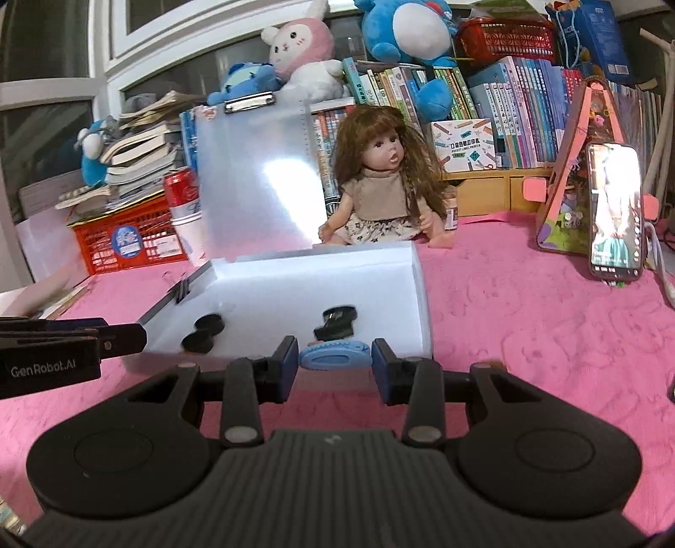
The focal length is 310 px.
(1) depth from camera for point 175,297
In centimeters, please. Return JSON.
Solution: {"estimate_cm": 37.1}
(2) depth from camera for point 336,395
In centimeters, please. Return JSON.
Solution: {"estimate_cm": 21.9}
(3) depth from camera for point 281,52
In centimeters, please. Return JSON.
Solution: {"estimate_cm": 55.9}
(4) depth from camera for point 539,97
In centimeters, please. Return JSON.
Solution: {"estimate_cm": 46.5}
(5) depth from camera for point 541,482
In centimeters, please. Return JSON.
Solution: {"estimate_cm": 3.6}
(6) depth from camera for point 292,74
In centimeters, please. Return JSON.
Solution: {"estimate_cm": 57.8}
